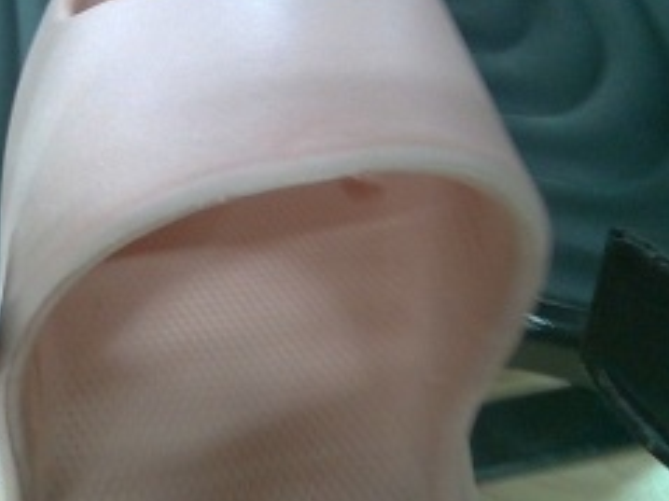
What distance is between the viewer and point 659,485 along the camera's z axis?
9.91 inches

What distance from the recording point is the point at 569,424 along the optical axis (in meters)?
0.255

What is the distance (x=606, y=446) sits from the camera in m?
0.254

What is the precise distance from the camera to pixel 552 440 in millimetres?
251

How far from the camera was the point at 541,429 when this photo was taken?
0.253m

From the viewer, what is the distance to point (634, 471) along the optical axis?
254 mm

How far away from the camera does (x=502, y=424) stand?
0.832 ft

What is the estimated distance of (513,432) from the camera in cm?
25.2
